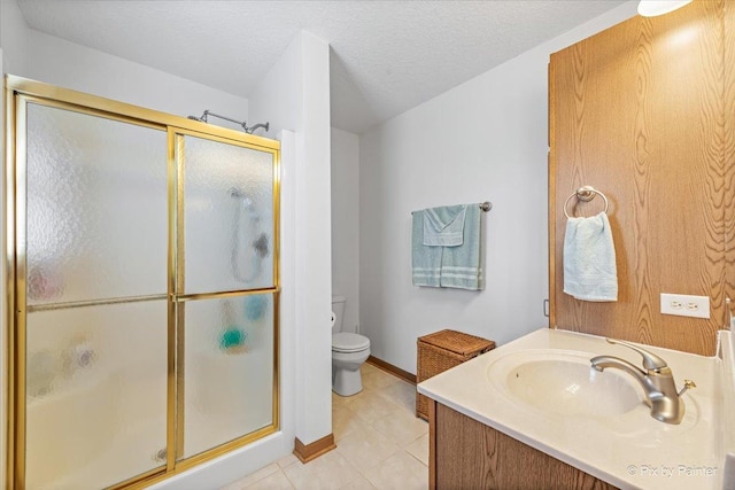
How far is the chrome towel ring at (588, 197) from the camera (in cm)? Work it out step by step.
Edges: (563, 206), (608, 199)
Actual size ≈ 20.4 cm
Apparent size = √((608 − 563)² + (206 − 199)²) = 46 px
Focal length ≈ 300 px
Depth = focal length × actual size ÷ apparent size = 300 × 20.4 ÷ 46 = 133.0 cm
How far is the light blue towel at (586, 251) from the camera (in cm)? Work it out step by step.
Edges: (599, 212), (601, 302)
Actual size ≈ 37.9 cm
Apparent size = √((601 − 599)² + (302 − 212)²) = 90 px
Depth = focal length × actual size ÷ apparent size = 300 × 37.9 ÷ 90 = 126.3 cm
